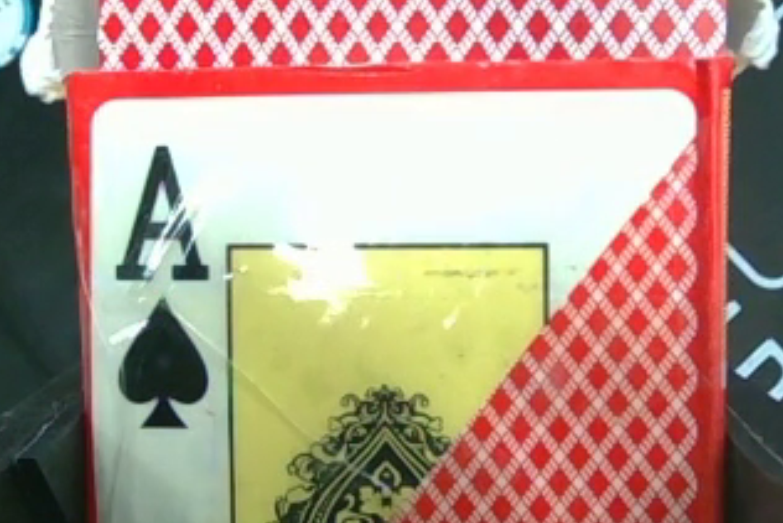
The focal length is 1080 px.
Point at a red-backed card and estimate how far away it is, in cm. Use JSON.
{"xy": [405, 293], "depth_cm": 10.4}
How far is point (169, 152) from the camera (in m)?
0.11
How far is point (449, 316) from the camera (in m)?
0.10
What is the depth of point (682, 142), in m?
0.10
